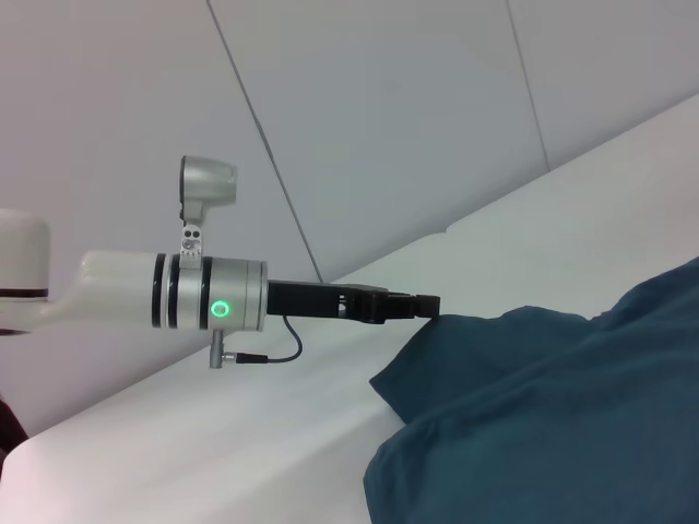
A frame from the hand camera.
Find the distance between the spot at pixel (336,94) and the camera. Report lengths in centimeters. Close to 86.3cm.
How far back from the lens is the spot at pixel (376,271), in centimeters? I'd say 87.6cm.
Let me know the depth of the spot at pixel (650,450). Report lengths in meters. Its depth is about 0.402m.
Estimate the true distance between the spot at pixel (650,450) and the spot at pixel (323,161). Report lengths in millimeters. About 579mm, straight-line.
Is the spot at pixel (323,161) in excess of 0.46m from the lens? Yes
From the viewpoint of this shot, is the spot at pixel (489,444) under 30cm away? No
